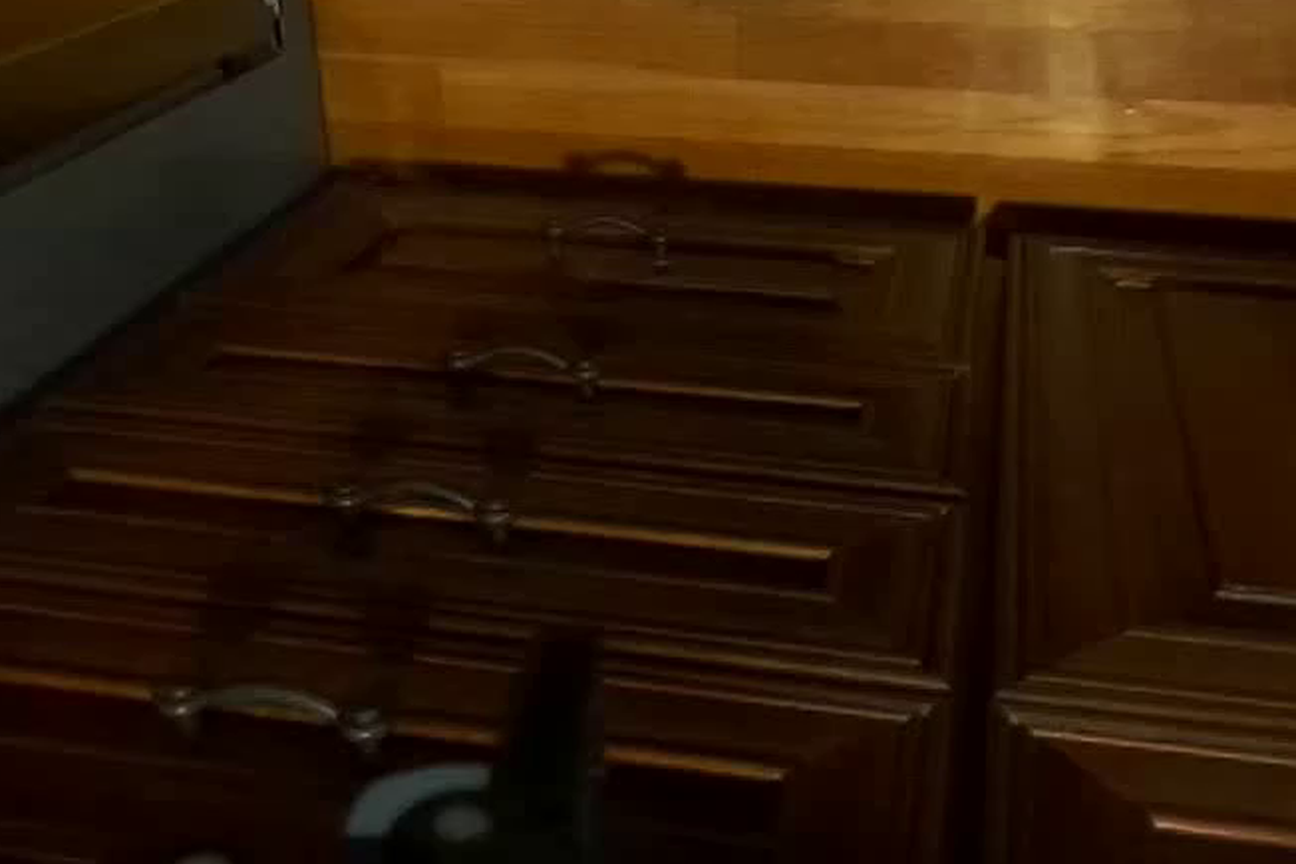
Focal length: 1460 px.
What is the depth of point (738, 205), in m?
1.16
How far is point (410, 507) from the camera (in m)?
0.72
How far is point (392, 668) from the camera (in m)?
0.60
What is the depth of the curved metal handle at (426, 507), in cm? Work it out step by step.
Actual size ≈ 9.9 cm
Endpoints: (323, 491), (513, 521)
Apparent size = √((513 − 323)² + (521 − 491)²) = 192 px
Depth = focal length × actual size ÷ apparent size = 1460 × 9.9 ÷ 192 = 75.3 cm
